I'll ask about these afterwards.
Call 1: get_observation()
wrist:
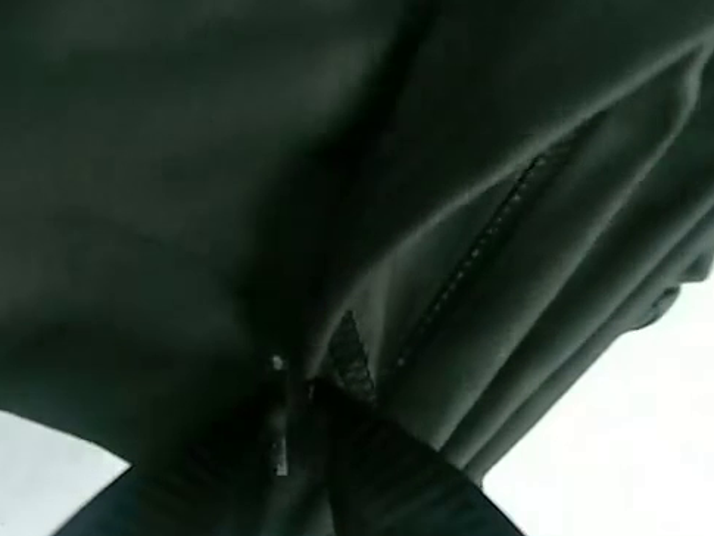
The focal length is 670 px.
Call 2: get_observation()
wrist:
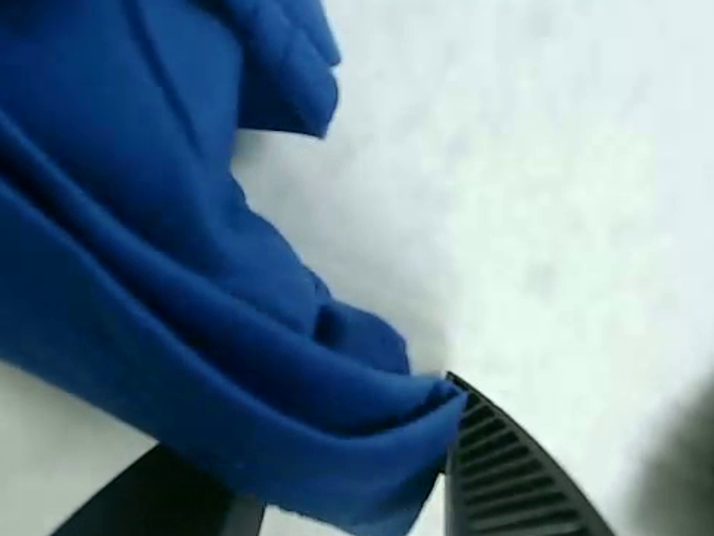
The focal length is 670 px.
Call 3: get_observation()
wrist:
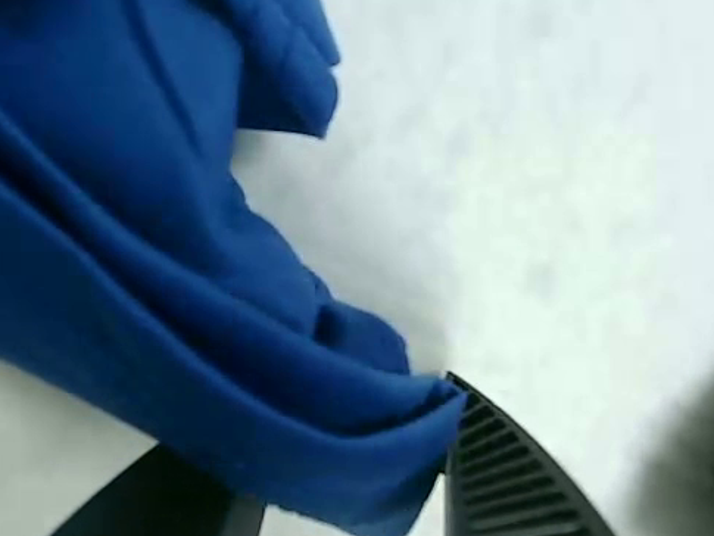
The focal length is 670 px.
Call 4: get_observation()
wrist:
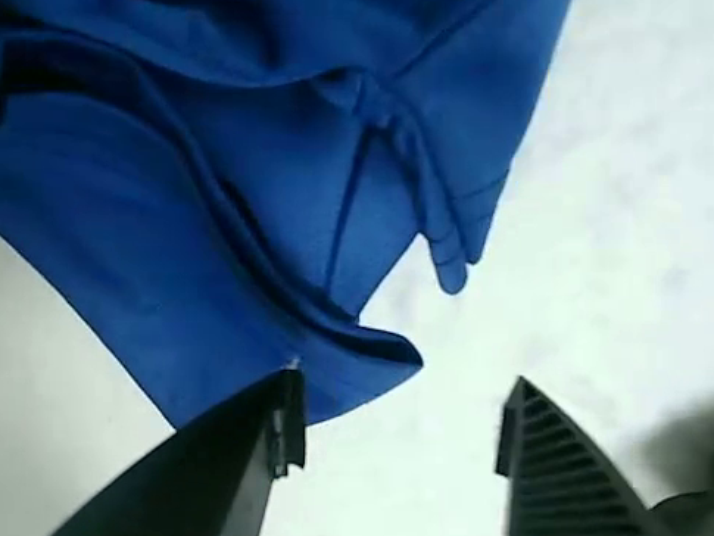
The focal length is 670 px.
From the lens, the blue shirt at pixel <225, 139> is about fourteen centimetres away.
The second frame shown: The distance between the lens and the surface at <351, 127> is eleven centimetres.
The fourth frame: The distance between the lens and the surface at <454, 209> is fourteen centimetres.
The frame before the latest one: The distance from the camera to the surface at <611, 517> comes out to thirteen centimetres.
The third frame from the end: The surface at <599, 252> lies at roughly twelve centimetres from the camera.
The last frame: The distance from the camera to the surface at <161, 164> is fourteen centimetres.
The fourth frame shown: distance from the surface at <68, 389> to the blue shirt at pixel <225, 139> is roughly ten centimetres
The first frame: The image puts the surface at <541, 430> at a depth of sixteen centimetres.
